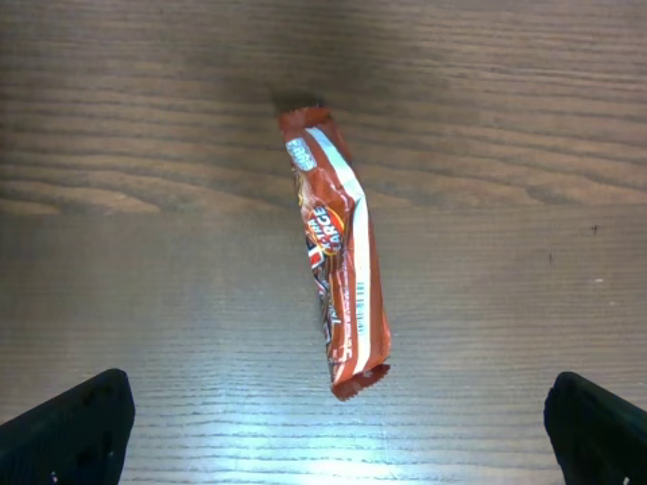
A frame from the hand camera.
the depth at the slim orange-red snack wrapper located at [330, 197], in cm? approximately 25.6 centimetres
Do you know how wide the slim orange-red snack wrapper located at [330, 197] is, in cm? approximately 4.1 centimetres
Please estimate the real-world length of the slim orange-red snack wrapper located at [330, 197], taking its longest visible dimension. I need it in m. approximately 0.167 metres
